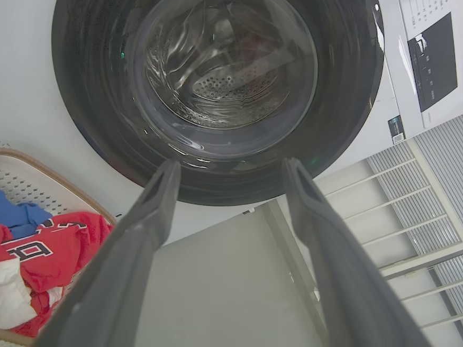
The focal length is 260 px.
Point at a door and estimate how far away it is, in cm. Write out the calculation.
Position in the image: (85, 72)
Edge pixels: (58, 86), (377, 86)
Apparent size = 377 - 58 = 319 px
Real size: about 48.9 cm
Depth = focal length * real size / apparent size = 260 * 48.9 / 319 = 39.9 cm
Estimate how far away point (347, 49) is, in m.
0.378
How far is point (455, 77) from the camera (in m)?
0.472
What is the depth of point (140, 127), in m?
0.453
